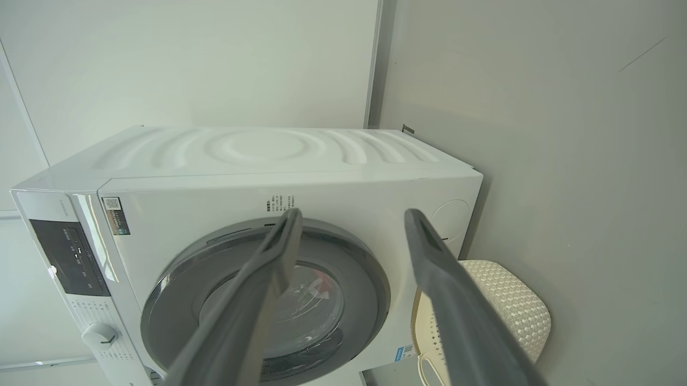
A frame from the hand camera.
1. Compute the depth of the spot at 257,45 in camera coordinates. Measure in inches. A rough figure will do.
Close to 33 in.
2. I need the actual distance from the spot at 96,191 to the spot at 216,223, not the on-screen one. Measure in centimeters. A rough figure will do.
Roughly 16 cm.
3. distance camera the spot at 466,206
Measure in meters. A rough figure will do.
Its depth is about 0.53 m.
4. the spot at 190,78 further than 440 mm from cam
Yes
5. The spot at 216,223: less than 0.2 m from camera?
No
